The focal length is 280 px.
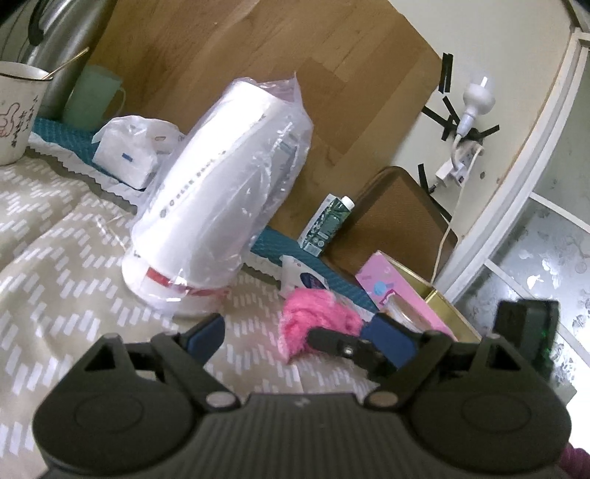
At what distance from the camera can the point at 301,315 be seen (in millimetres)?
209

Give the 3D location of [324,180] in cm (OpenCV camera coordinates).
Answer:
(4.6, -14.5, 53.5)

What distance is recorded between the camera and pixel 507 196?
2.151 feet

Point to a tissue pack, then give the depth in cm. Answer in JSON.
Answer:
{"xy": [302, 280], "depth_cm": 32.4}

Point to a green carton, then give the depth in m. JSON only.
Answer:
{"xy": [328, 225], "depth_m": 0.510}

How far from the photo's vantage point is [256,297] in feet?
0.826

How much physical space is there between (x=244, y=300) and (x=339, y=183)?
15.13 inches

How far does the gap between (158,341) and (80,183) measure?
8.46 inches

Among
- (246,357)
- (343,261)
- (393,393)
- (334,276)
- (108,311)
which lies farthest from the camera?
(343,261)

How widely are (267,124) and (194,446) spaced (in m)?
0.146

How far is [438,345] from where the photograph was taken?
0.272 feet

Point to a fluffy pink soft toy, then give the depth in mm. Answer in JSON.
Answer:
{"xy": [313, 324], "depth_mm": 208}

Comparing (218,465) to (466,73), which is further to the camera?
(466,73)

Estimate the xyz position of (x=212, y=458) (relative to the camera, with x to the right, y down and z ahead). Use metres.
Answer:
(-0.017, 0.039, 0.039)

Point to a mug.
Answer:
(15,111)

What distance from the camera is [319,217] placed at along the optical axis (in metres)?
0.516

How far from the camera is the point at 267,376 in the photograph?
0.174m

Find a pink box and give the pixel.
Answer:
[402,295]

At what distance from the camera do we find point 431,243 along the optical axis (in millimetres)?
647

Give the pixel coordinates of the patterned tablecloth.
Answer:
(55, 265)

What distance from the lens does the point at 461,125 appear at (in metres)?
0.465

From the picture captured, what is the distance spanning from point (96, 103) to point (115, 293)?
0.363 m

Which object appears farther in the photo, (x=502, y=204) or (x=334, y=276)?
(x=502, y=204)
